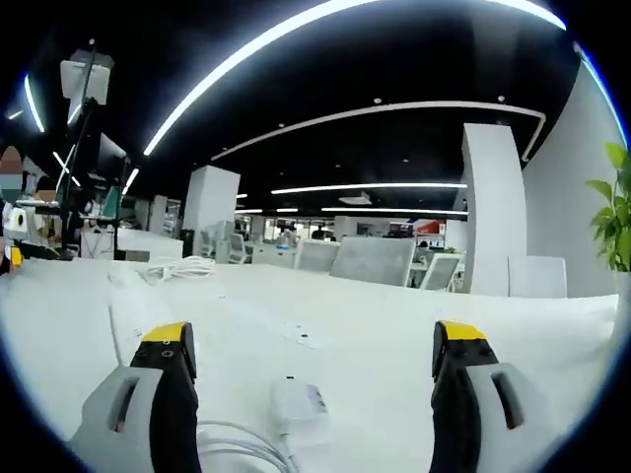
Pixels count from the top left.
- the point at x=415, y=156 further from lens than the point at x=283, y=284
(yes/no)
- yes
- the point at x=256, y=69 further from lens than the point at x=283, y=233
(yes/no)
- no
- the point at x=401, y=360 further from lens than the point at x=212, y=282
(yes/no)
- no
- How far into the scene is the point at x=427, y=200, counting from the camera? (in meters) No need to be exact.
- 4.2 metres
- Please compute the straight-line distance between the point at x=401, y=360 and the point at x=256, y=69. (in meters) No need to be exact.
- 2.7 metres
